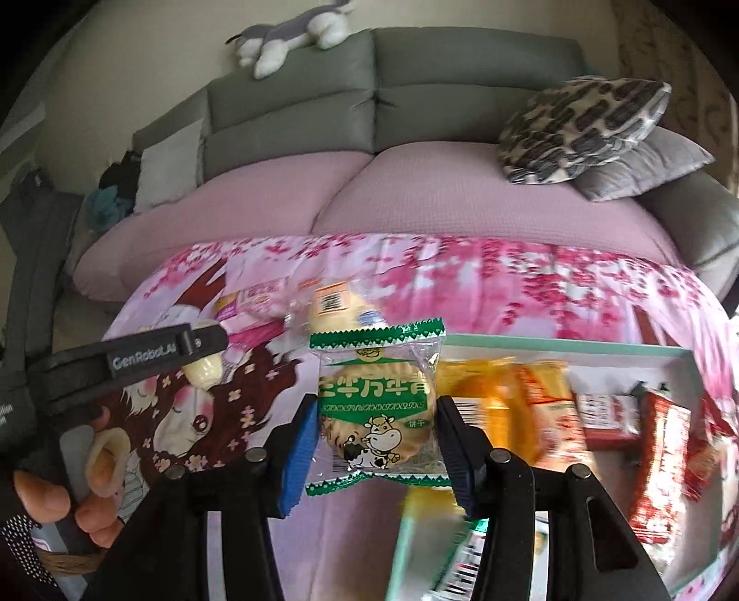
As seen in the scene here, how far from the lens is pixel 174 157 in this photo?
880 millimetres

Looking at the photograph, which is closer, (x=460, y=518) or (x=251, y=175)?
(x=460, y=518)

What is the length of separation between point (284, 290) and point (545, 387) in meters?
0.260

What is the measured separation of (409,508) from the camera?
5.44 inches

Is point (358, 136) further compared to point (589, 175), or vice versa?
point (358, 136)

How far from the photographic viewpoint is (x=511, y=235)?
35.6cm

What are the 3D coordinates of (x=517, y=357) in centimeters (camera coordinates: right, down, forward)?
(11.8, 2.6, 21.3)

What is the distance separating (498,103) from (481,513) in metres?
0.974

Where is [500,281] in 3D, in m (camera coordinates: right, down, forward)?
(0.139, -0.049, 0.289)

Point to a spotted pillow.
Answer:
[582, 125]

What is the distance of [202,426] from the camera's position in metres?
0.223

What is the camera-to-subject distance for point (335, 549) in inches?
5.81

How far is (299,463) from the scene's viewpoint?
0.262 feet

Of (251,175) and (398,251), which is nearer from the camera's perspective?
(398,251)

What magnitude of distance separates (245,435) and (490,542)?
221mm

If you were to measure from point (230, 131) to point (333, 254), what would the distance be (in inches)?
41.31

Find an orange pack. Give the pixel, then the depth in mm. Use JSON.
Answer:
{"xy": [508, 398], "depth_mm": 166}

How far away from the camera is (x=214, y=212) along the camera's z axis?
0.613 meters

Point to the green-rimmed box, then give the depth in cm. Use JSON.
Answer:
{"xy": [554, 345], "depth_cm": 20.0}

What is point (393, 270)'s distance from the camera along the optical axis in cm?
32.6
